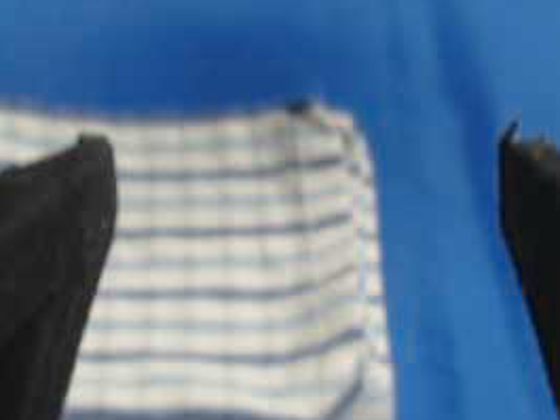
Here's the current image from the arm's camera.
how much farther the spot at pixel x=241, y=153 is than the spot at pixel x=254, y=397: 8.0cm
viewer distance to the spot at pixel x=400, y=319: 45.6cm
the spot at pixel x=110, y=387 to the spot at pixel x=254, y=397 dist: 4.6cm
the spot at pixel x=455, y=136 to the spot at pixel x=434, y=70 straight line: 3.9cm
lens-to-spot at pixel x=455, y=136 distance: 51.6cm
3D distance between the spot at pixel x=400, y=319 and the spot at pixel x=176, y=212: 9.2cm
the spot at pixel x=110, y=387 camera range: 43.1cm
viewer distance to the spot at pixel x=176, y=212: 48.8cm
